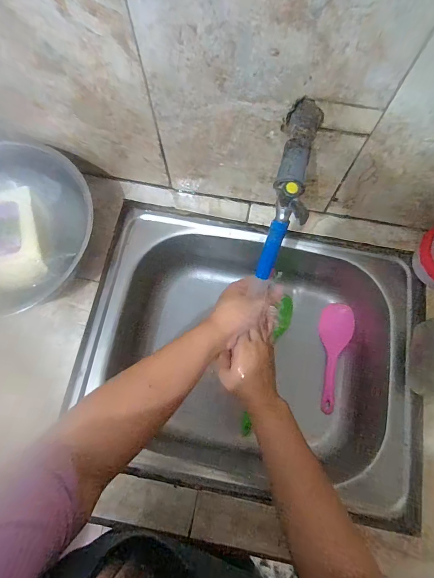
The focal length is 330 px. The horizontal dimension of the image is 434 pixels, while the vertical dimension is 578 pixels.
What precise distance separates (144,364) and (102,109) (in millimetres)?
315

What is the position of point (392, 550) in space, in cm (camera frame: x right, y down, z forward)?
(22.1, 33.0, 40.8)

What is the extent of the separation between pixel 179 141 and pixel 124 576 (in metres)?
0.45

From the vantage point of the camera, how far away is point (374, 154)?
0.40 meters

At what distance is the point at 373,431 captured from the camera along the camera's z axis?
1.679 feet

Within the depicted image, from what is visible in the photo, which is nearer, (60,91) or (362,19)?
(362,19)

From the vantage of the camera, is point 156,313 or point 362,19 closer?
point 362,19

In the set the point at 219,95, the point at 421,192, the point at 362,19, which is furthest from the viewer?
the point at 421,192

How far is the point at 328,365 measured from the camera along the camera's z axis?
1.998ft

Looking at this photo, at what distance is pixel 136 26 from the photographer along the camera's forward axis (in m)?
0.30

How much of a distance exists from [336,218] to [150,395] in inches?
15.76

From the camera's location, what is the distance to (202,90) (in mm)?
358

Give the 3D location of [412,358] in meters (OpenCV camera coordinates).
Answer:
(0.292, 0.104, 0.488)

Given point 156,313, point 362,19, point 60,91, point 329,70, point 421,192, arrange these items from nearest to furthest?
point 362,19 < point 329,70 < point 60,91 < point 421,192 < point 156,313

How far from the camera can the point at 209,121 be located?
1.297 ft

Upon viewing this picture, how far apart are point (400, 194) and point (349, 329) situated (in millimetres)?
252

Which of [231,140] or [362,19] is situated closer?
[362,19]

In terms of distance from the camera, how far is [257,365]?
16.47 inches

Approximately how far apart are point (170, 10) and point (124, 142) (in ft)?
0.66

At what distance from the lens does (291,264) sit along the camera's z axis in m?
0.66

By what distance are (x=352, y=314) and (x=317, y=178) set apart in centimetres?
27.3

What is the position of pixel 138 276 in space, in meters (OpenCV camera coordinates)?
(-0.130, -0.021, 0.546)

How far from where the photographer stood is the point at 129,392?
0.32 m
